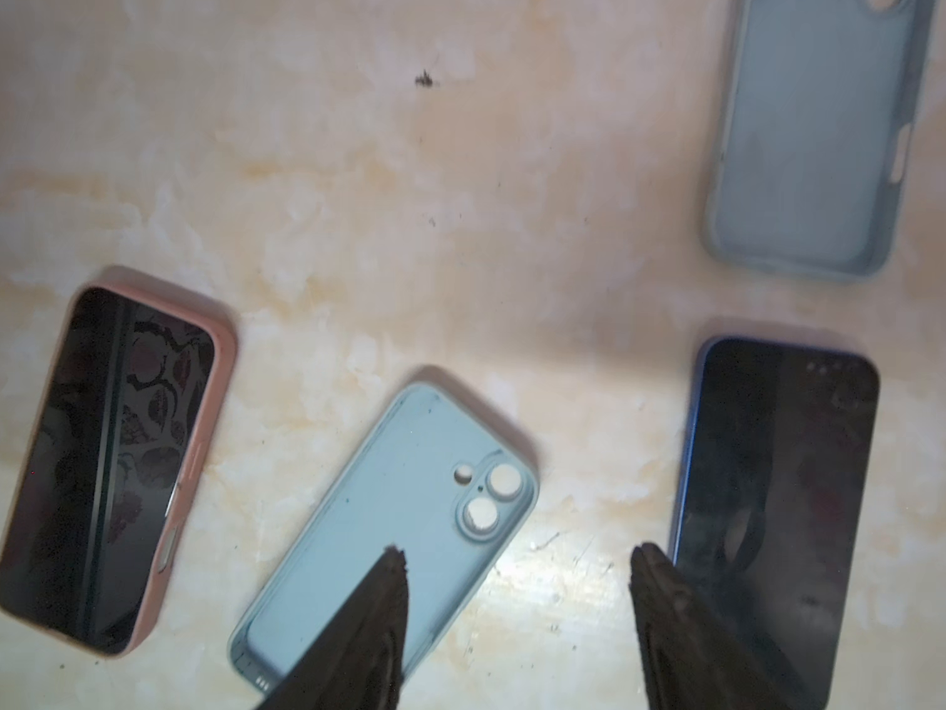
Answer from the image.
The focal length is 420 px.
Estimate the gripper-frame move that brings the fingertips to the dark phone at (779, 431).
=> Right: 11.0 centimeters / down: 2.6 centimeters / forward: 7.4 centimeters
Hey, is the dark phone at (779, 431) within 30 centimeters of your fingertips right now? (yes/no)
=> Yes
